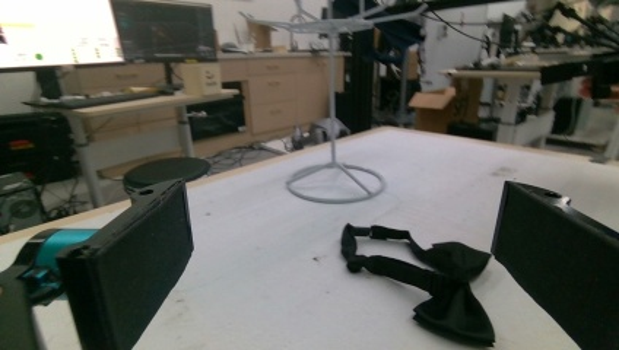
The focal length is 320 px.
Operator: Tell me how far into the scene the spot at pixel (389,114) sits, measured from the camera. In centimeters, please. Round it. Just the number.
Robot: 366
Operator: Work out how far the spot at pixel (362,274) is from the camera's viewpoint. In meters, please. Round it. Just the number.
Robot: 0.26
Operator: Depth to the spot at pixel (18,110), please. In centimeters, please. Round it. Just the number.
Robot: 229
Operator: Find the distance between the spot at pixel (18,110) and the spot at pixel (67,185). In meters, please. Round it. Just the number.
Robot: 0.68
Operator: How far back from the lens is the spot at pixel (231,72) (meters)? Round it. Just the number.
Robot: 2.72
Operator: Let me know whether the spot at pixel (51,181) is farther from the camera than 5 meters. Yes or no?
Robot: No.
